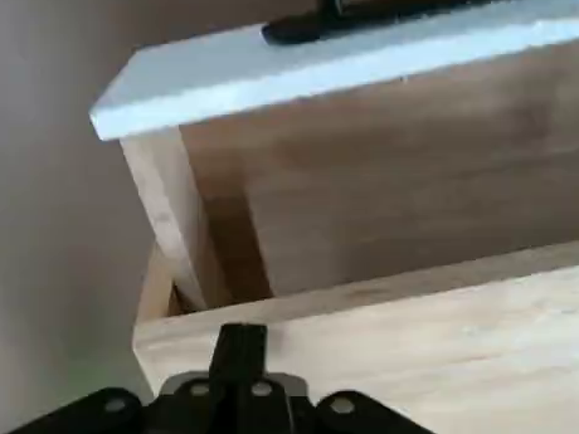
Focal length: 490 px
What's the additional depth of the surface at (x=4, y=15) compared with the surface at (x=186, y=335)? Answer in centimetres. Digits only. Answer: 11.9
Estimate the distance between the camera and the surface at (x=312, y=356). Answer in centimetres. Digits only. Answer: 17.4
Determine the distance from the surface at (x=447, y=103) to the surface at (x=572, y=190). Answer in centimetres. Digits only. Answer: 8.3
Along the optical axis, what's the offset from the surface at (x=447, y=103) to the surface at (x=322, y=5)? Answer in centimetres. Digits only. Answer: -7.4
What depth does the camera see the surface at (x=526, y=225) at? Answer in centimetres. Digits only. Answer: 25.2
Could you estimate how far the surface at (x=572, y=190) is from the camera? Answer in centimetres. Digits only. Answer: 24.4
